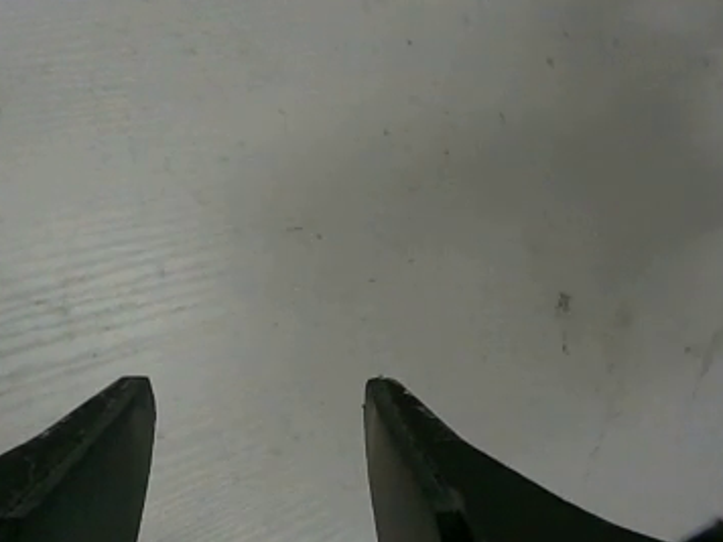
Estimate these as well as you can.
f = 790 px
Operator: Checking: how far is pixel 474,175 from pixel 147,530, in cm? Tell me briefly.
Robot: The Euclidean distance from pixel 474,175 to pixel 147,530 measures 18.2 cm.
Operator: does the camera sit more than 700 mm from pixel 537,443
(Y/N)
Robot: N
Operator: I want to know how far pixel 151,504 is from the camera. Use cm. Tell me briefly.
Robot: The estimated depth of pixel 151,504 from the camera is 22.3 cm.
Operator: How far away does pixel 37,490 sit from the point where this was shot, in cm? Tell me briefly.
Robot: Pixel 37,490 lies at roughly 8.7 cm from the camera.
